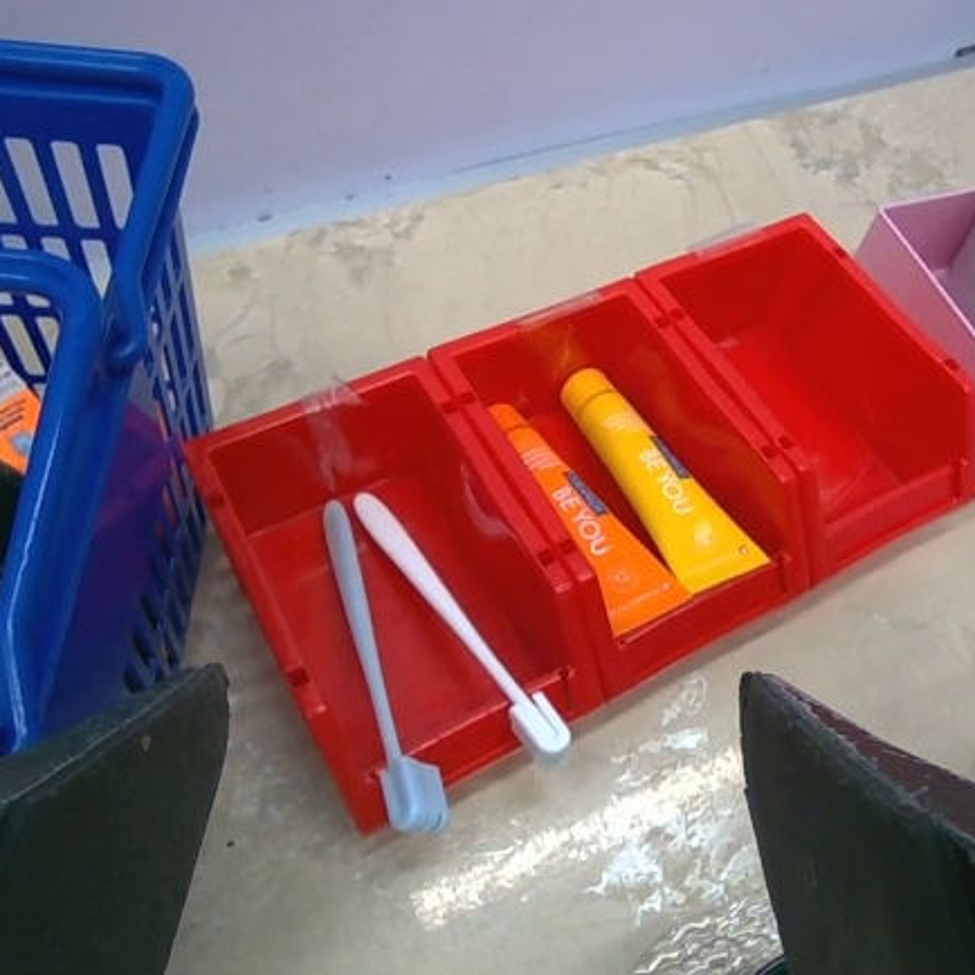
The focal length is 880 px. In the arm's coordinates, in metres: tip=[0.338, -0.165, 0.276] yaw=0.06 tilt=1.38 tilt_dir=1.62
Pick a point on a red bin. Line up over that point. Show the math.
Red bin: pixel (818, 313)
Spot straight below the gripper: (466, 918)
Offset right in the image ~ 0.189 m
Offset up in the image ~ 0.317 m
Image right, in the arm's axes = (cos(yaw), sin(yaw)) = (cos(0.06), sin(0.06)) = (0.998, 0.060)
Image up, in the arm's axes = (-sin(yaw), cos(yaw)) = (-0.060, 0.998)
Move = offset right * image right + offset up * image up = 0.189 * (0.998, 0.060) + 0.317 * (-0.060, 0.998) = (0.170, 0.328) m
Target = tip + move = (0.338, -0.165) + (0.170, 0.328) = (0.508, 0.163) m
Length of the move = sqrt(0.170**2 + 0.328**2) = 0.369 m
Lined up before the move (within 0.02 m)? 0.369 >= 0.02, so no
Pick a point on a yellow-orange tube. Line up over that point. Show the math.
Yellow-orange tube: pixel (668, 479)
Spot straight below the gripper: (466, 918)
Offset right in the image ~ 0.092 m
Offset up in the image ~ 0.198 m
Image right, in the arm's axes = (cos(yaw), sin(yaw)) = (cos(0.06), sin(0.06)) = (0.998, 0.060)
Image up, in the arm's axes = (-sin(yaw), cos(yaw)) = (-0.060, 0.998)
Move = offset right * image right + offset up * image up = 0.092 * (0.998, 0.060) + 0.198 * (-0.060, 0.998) = (0.080, 0.203) m
Target = tip + move = (0.338, -0.165) + (0.080, 0.203) = (0.418, 0.038) m
Length of the move = sqrt(0.080**2 + 0.203**2) = 0.218 m
Lined up before the move (within 0.02 m)? 0.218 >= 0.02, so no
